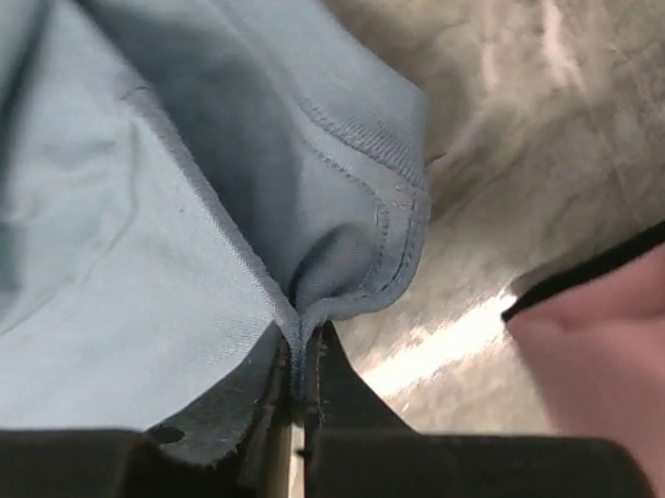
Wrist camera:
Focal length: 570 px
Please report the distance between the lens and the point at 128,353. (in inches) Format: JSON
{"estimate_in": 9.2}
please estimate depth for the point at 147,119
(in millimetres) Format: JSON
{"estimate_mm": 174}
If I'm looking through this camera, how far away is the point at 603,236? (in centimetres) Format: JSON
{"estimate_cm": 14.6}
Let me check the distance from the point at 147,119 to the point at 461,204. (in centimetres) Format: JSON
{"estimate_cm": 9.8}
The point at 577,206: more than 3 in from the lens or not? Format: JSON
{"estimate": true}
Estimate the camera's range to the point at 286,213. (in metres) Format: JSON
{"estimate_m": 0.173}
